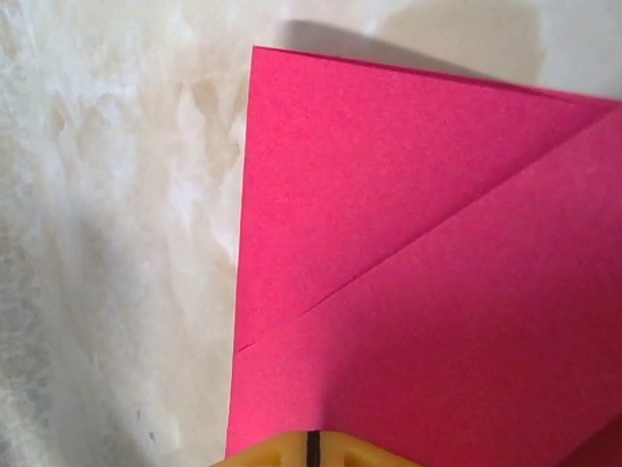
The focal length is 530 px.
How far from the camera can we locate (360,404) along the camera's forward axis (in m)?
0.083

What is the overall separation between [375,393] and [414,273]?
0.070 ft

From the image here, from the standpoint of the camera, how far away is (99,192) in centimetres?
16.3

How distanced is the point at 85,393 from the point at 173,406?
0.251ft

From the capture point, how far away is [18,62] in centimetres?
21.1

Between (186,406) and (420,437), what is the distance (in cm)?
8.0

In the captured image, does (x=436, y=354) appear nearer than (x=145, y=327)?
Yes

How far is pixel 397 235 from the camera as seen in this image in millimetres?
75

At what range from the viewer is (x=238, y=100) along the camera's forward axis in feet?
0.342

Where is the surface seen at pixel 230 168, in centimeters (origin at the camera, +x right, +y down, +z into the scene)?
(-1.6, -1.3, 10.9)

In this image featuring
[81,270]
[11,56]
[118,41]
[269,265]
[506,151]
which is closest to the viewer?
[506,151]

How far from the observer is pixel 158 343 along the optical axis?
14.5cm

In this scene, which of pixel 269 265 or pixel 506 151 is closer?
pixel 506 151

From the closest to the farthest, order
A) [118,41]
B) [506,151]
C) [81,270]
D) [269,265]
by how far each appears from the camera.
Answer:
1. [506,151]
2. [269,265]
3. [118,41]
4. [81,270]

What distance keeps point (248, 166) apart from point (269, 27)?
0.024 m

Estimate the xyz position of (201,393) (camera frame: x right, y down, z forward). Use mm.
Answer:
(-27, 40, 130)

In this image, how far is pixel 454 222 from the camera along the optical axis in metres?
0.067

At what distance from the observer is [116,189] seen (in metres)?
0.153

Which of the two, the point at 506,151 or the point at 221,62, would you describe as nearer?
the point at 506,151

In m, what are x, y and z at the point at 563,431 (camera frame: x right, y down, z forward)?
(0.029, 0.023, 0.060)

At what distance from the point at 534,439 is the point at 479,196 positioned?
1.19 inches

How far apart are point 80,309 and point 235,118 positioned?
0.123m

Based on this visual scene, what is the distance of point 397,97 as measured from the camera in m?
0.072
